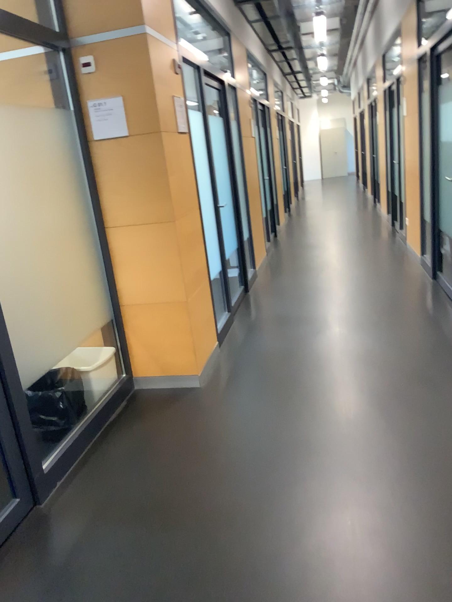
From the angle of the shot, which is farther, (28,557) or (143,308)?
(143,308)

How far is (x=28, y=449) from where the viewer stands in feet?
7.21

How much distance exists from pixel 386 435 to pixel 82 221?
2.10 metres

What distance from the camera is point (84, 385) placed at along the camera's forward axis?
301 centimetres

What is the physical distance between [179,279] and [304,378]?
39.6 inches

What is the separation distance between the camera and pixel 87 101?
283cm

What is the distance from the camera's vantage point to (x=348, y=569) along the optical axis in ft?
5.65

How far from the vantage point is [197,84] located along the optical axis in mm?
3691

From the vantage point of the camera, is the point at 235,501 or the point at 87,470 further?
the point at 87,470

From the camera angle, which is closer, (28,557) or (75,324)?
(28,557)

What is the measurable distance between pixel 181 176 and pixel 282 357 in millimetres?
1432

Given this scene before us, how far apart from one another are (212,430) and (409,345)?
1.59 meters

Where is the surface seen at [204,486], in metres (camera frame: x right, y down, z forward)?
(-0.10, 0.84, 2.24)

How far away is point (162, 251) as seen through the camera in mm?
2980

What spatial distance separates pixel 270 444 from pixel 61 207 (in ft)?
5.92

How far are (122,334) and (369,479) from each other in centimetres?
178

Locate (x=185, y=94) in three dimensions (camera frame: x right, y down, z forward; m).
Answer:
(-0.29, -1.44, 3.50)

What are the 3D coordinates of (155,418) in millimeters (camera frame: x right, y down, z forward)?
(-415, 693, 2902)

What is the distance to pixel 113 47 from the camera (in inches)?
106

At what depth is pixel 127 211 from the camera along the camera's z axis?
9.70 ft

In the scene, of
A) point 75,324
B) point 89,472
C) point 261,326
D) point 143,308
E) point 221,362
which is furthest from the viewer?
point 261,326

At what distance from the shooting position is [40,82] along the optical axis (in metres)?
2.85

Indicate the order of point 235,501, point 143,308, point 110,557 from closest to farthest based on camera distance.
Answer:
point 110,557, point 235,501, point 143,308
